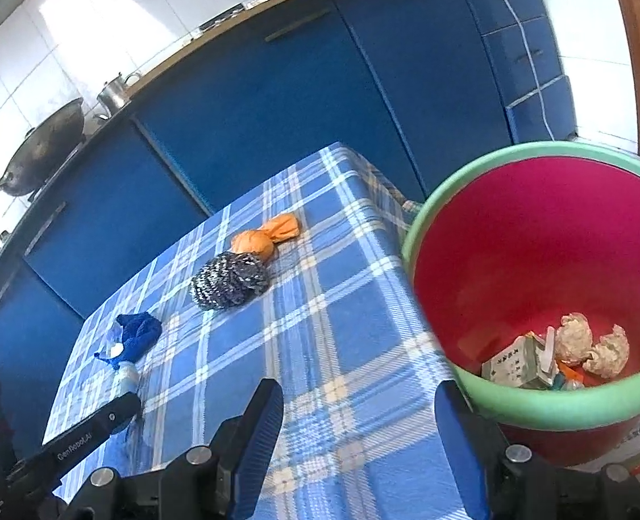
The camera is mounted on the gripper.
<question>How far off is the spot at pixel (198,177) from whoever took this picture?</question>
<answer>0.666 m</answer>
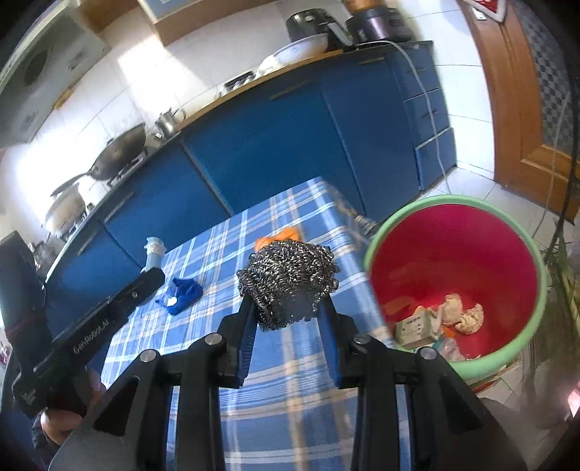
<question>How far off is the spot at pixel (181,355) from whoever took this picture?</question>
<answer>0.068 m</answer>
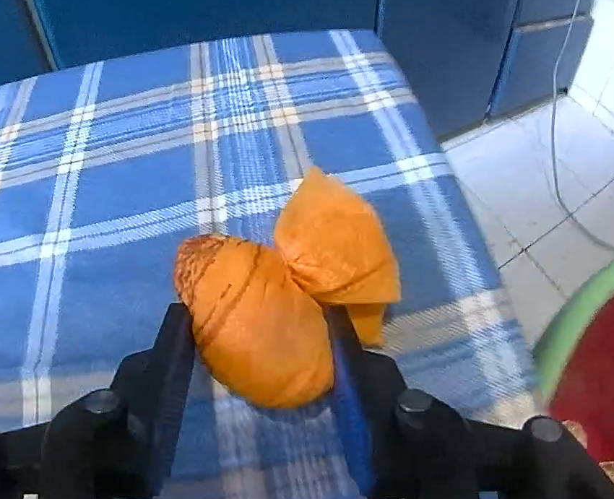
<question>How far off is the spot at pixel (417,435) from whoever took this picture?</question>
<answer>0.075 m</answer>
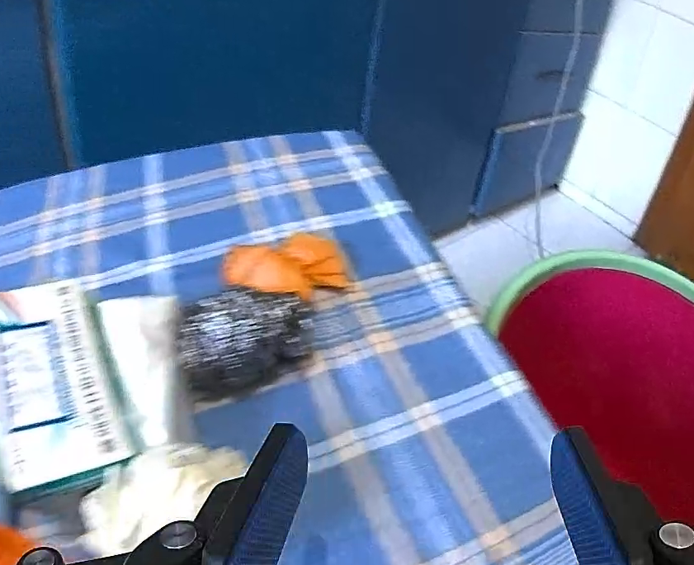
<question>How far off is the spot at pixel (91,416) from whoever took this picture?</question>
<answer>0.172 m</answer>
